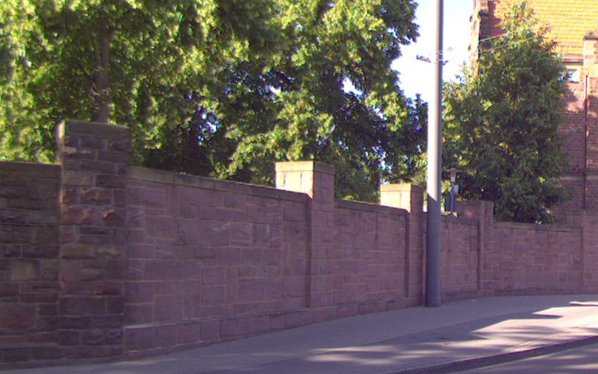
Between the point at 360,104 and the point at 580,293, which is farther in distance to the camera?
the point at 360,104

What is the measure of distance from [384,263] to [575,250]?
10103mm

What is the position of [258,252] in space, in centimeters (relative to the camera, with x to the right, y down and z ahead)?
(-60, 100, 1198)

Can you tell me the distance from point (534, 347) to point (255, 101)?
3127 cm

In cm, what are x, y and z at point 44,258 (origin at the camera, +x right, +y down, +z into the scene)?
(-292, 83, 942)

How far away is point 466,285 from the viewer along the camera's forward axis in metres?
19.8

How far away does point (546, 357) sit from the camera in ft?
32.5

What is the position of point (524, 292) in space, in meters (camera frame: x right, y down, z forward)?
(6.35, 2.84, 20.22)

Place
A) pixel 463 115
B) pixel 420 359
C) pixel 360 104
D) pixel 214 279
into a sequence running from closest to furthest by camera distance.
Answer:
pixel 420 359 → pixel 214 279 → pixel 463 115 → pixel 360 104

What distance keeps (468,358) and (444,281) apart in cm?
886

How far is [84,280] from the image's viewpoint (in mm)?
9469

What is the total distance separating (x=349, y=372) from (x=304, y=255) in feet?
15.1

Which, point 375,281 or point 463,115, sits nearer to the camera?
point 375,281

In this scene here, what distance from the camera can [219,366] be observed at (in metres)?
8.69

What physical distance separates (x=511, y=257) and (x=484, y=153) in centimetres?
504

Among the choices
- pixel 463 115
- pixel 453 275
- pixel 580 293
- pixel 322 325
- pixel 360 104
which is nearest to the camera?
pixel 322 325

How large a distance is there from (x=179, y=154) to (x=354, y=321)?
26475 mm

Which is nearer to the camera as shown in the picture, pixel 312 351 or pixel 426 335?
pixel 312 351

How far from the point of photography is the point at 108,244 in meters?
9.56

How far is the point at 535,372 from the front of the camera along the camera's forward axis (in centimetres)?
868

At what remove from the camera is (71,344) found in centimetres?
935

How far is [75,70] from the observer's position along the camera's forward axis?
19230 mm

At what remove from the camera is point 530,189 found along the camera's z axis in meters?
24.6
